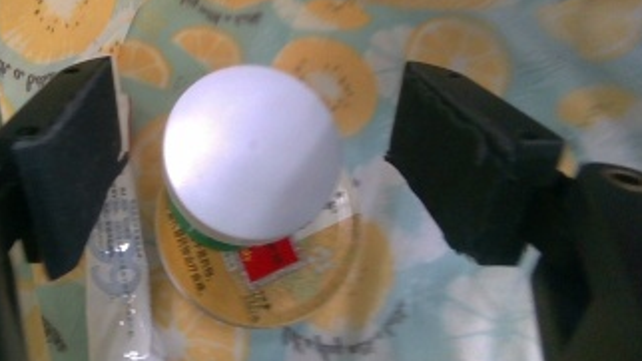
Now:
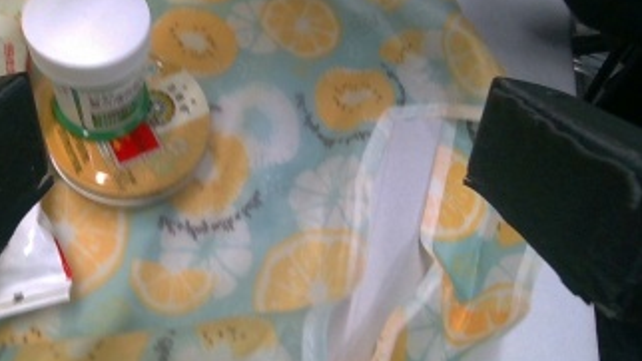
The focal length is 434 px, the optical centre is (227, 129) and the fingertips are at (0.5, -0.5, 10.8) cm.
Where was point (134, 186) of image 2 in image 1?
[268, 314]
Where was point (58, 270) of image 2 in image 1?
out of view
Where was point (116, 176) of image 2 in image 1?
[246, 299]
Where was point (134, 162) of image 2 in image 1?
[269, 281]
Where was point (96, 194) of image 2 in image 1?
[222, 321]
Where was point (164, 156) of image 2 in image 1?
[305, 274]
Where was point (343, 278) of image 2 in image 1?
out of view
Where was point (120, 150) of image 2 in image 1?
[252, 264]
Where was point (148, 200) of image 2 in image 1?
[280, 325]
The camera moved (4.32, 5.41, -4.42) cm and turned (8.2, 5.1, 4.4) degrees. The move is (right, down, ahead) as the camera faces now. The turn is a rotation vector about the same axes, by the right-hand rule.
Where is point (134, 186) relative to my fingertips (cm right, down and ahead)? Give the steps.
In image 1: (268, 314)
Lens distortion: small
Without the rotation = (268, 314) rotated by (-8.2, -5.1, -4.4) degrees = (248, 389)
Parallax in y = 389 - 186 = 203 px
Pixels from centre = 389 - 129 = 260 px
Depth = (focal length * move down - pixels from centre * move ahead) / parallax = (434 * 5.41 - 260 * (-4.42)) / 203 = (2347.94 - (-1149.2)) / 203 = 3497.14 / 203 = 17.2 cm
Right of the camera = (x - centre x) * depth / focal length = (134 - 227) * 17.2 / 434 = -3.7 cm
Down from the camera = (y - centre y) * depth / focal length = (186 - 129) * 17.2 / 434 = 2.3 cm
From the fingertips = (right, down, depth) - fingertips = (-3.7, 2.3, 17.2) - (0.5, -0.5, 10.8) = (-4.2, 2.8, 6.4) cm
If I closed now, would that point be between the fingertips? no
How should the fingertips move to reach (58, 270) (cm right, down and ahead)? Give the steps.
In image 1: out of view, so can't triangulate
Depth ~ 16.3 cm
Right of the camera = (x - centre x) * depth / focal length = (58 - 227) * 16.3 / 434 = -6.3 cm
Down from the camera = (y - centre y) * depth / focal length = (270 - 129) * 16.3 / 434 = 5.3 cm
From the fingertips = (right, down, depth) - fingertips = (-6.3, 5.3, 16.3) - (0.5, -0.5, 10.8) = (-6.8, 5.8, 5.5) cm
If I closed now, would that point be between the fingertips? no
